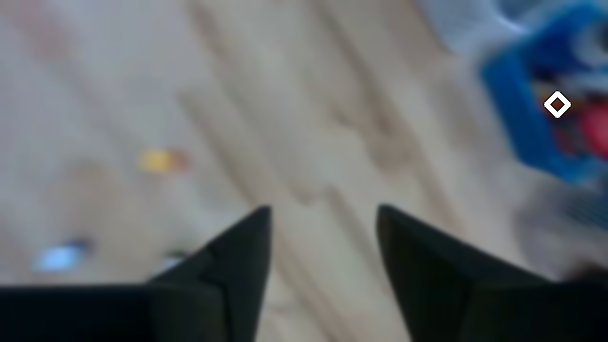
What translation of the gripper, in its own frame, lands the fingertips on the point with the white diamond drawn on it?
24.4 cm to the right, 0.8 cm up, 21.5 cm forward
